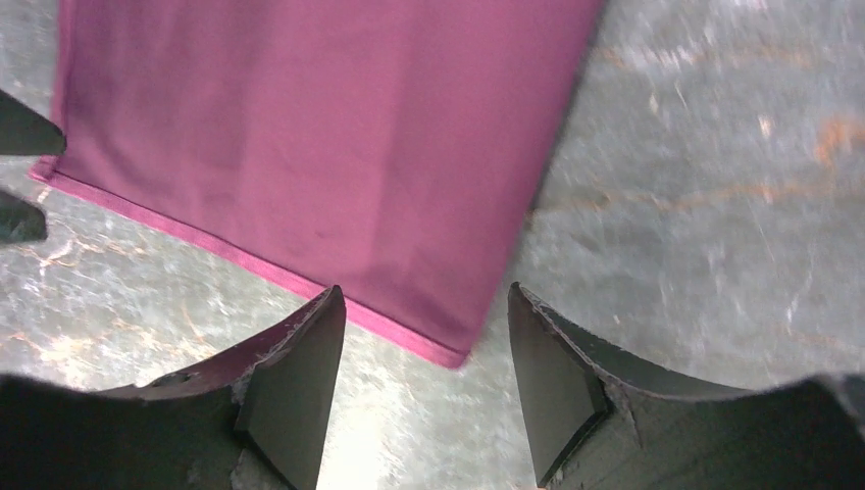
- Euclidean distance to the cloth at [319, 133] from fingertips (centimeters): 8.8
